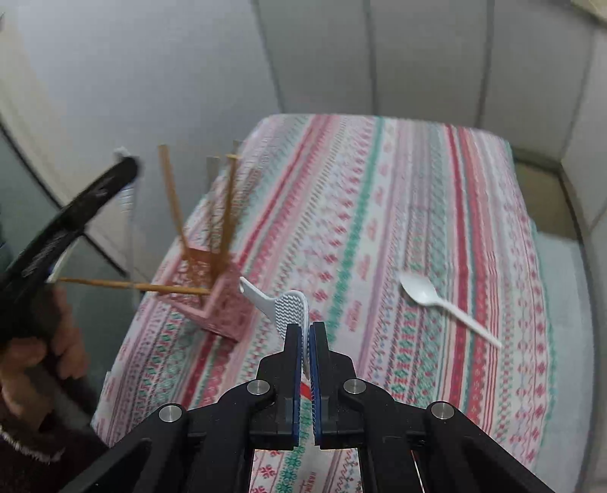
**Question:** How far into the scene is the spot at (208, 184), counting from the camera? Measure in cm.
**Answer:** Estimated at 78.6 centimetres.

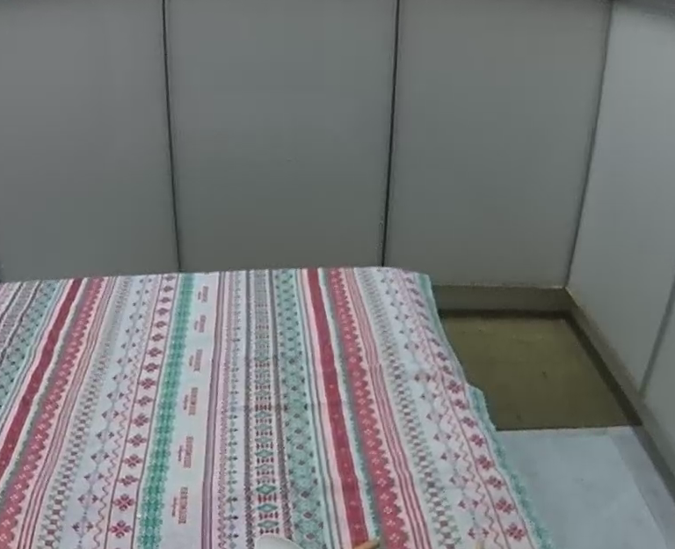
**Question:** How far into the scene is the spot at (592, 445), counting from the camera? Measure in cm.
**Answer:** Estimated at 102.4 centimetres.

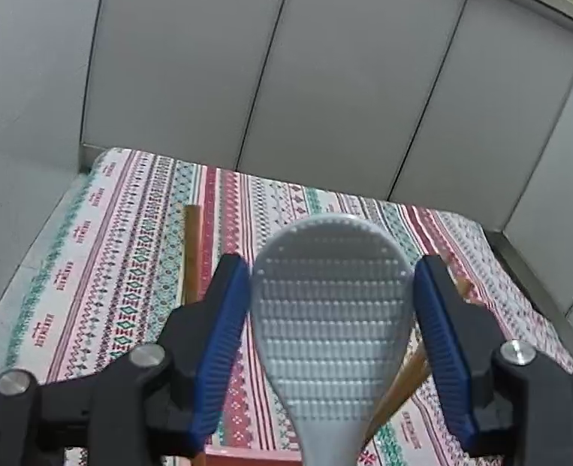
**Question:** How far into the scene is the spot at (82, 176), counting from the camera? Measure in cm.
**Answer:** Estimated at 108.0 centimetres.

